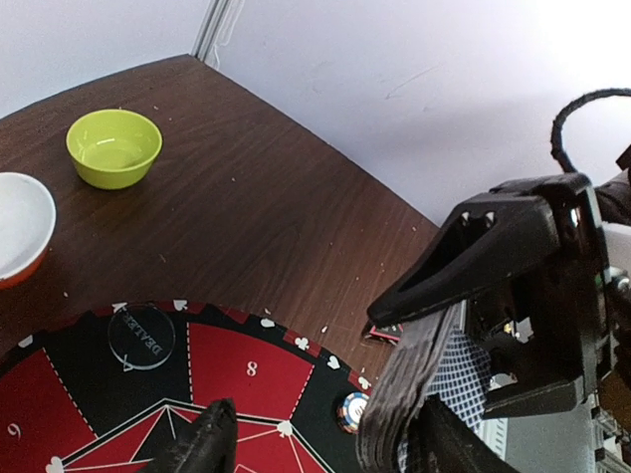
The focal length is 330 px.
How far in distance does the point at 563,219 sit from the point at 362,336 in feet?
1.01

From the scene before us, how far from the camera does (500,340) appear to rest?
0.520 ft

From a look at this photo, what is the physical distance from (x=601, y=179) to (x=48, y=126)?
37.30 inches

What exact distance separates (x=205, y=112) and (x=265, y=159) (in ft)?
0.45

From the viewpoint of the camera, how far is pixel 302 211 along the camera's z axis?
475 mm

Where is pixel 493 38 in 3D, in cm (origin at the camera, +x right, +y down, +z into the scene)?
(30.8, -35.1, 46.1)

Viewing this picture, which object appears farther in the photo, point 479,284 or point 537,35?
point 537,35

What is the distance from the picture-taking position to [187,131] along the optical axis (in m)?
0.46

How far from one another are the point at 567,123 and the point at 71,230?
776 millimetres

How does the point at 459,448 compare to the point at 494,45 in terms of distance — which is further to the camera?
the point at 494,45

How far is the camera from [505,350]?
14.9 centimetres

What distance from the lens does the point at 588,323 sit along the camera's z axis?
0.335 ft

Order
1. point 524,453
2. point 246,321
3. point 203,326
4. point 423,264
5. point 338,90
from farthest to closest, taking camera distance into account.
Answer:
point 338,90
point 524,453
point 246,321
point 203,326
point 423,264

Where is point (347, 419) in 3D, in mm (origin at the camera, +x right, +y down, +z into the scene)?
(31, 178, 292)

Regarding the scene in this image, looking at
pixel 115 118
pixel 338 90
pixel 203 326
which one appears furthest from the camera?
pixel 338 90

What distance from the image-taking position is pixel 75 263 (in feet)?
0.88

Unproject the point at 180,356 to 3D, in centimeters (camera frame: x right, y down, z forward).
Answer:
(-12.1, 10.6, 26.9)

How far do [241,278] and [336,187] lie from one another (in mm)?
264

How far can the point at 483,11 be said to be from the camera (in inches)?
17.34

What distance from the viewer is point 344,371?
0.34m

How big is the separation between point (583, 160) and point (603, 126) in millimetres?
81

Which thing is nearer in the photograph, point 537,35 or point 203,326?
point 203,326

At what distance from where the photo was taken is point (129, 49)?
467mm
